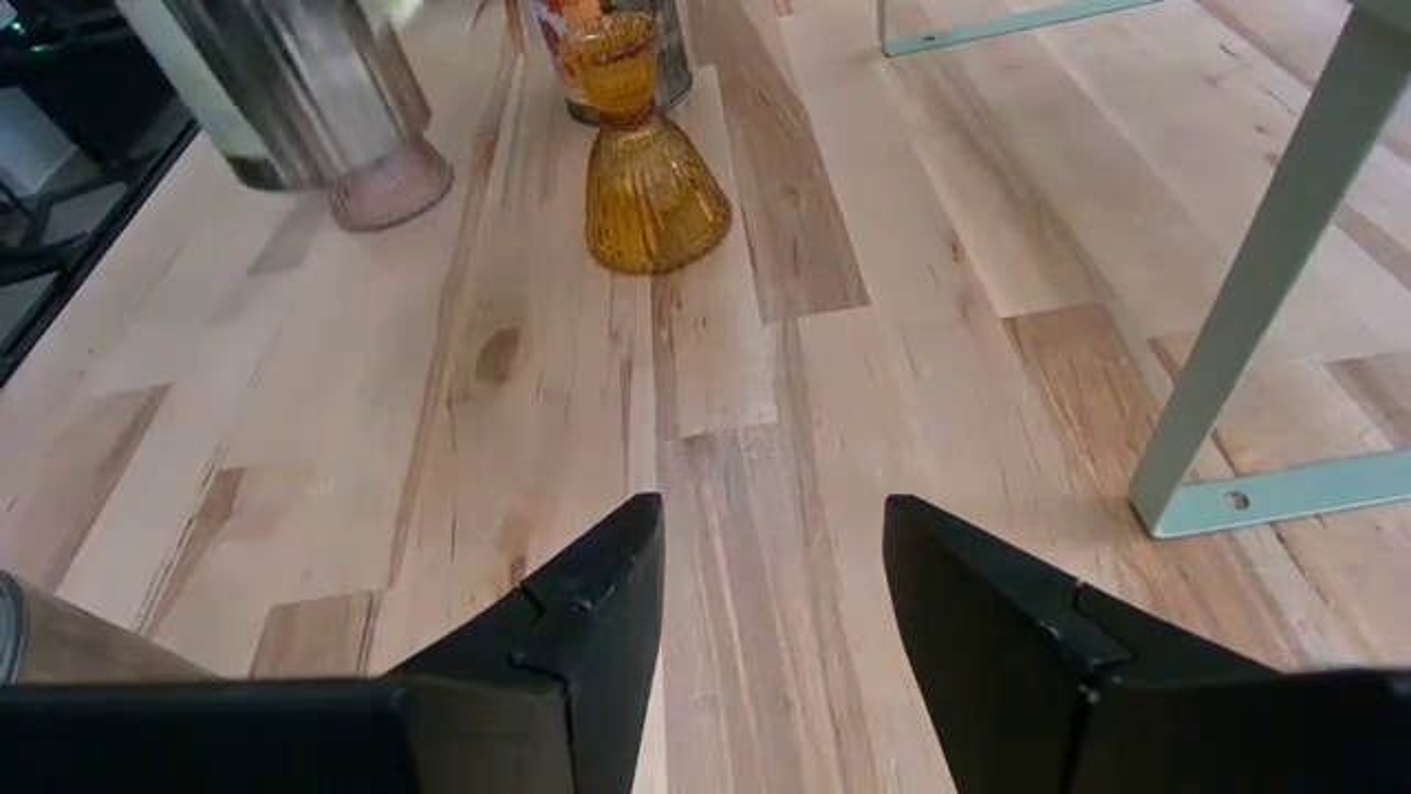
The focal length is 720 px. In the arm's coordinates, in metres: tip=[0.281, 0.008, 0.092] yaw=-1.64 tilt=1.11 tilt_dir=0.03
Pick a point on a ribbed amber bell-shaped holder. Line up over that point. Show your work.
Ribbed amber bell-shaped holder: pixel (658, 206)
Spot straight below the gripper: (839, 745)
Error right in the image ≈ -0.053 m
Error up in the image ≈ 0.209 m
Image right, in the arm's axes = (cos(yaw), sin(yaw)) = (cos(-1.64), sin(-1.64)) = (-0.069, -0.998)
Image up, in the arm's axes = (-sin(yaw), cos(yaw)) = (0.998, -0.069)
Move = error right × image right + error up × image up = -0.053 × (-0.069, -0.998) + 0.209 × (0.998, -0.069) = (0.212, 0.038) m
New position = tip + move = (0.281, 0.008) + (0.212, 0.038) = (0.493, 0.046) m
Length of the move = √(0.212² + 0.038²) = 0.215 m
Lined up before moving (within 0.02 m)? 0.215 ≥ 0.02, so no
